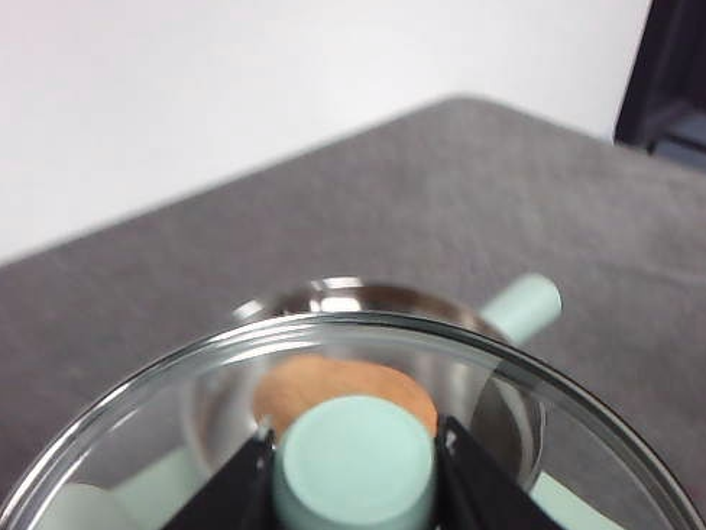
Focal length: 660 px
pixel x=190, y=301 range from camera: 54.8 centimeters
pixel x=149, y=145 depth from viewpoint: 64.0 centimeters
lens-to-pixel x=262, y=274 distance: 58.4 centimeters
pixel x=149, y=145 to pixel x=253, y=313 straight line: 37.9 centimeters
